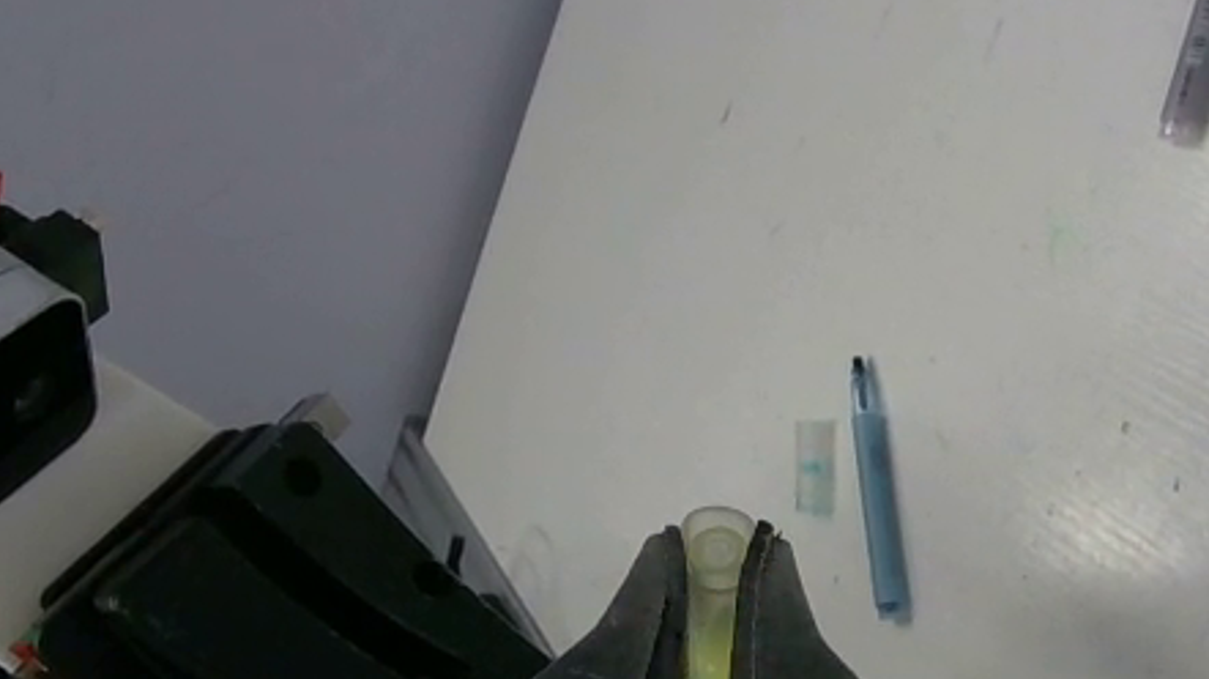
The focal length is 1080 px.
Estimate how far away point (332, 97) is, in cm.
67.5
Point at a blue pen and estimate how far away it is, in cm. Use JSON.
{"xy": [868, 420], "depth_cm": 43.1}
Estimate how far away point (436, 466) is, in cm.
76.7
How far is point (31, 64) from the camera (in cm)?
58.5
